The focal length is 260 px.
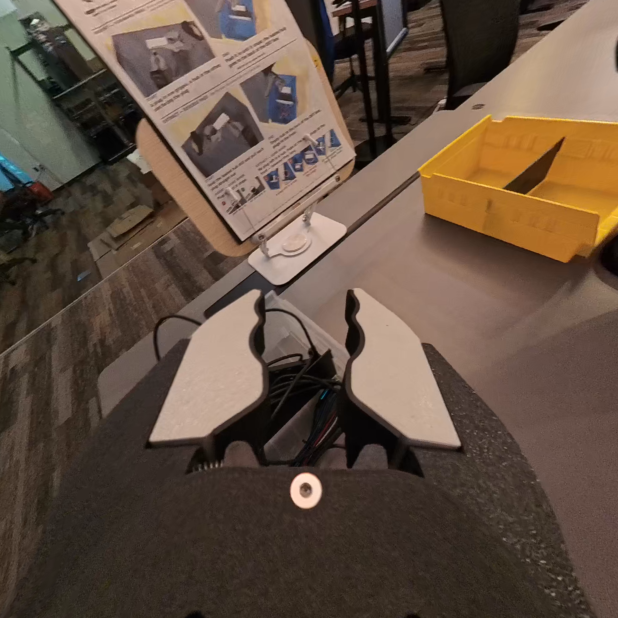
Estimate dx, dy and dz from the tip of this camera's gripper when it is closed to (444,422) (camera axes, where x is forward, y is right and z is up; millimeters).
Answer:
(-78, 36, -37)

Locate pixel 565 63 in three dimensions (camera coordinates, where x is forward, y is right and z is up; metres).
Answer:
(0.800, 0.790, 0.756)

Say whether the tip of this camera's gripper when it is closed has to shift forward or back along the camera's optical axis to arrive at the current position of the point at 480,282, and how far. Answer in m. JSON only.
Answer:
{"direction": "forward", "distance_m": 0.292}

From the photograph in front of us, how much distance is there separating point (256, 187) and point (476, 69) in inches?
53.56

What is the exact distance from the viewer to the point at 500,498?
0.172 ft

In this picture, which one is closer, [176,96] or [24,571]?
[176,96]

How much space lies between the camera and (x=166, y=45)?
0.363 metres

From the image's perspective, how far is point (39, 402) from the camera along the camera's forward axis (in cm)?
173.2

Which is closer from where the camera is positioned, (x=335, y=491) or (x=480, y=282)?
(x=335, y=491)

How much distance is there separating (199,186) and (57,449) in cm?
188.2

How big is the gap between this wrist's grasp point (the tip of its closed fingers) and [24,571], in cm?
192.8

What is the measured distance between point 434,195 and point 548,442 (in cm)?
43.6

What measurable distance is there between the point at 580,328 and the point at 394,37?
1020mm

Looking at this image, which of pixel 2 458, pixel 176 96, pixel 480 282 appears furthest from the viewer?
pixel 2 458

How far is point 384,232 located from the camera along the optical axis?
577 mm

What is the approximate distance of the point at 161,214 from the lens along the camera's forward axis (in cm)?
288.8

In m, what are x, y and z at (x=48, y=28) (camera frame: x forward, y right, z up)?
(4.090, -4.110, 4.420)

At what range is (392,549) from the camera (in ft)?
0.139

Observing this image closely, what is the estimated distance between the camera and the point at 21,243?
404.1cm

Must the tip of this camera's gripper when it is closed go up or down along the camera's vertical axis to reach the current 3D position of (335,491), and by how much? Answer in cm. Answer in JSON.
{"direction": "down", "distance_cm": 4.3}

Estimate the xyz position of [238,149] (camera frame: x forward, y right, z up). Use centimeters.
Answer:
(42.4, -11.5, 26.1)

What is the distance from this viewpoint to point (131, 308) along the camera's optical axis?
2027mm

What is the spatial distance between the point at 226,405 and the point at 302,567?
38mm

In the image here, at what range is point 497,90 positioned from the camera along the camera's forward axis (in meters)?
0.835

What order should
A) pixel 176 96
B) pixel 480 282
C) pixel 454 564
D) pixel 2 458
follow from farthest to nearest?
pixel 2 458 → pixel 480 282 → pixel 176 96 → pixel 454 564

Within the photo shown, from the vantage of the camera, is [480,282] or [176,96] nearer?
[176,96]

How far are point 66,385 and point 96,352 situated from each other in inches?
10.05
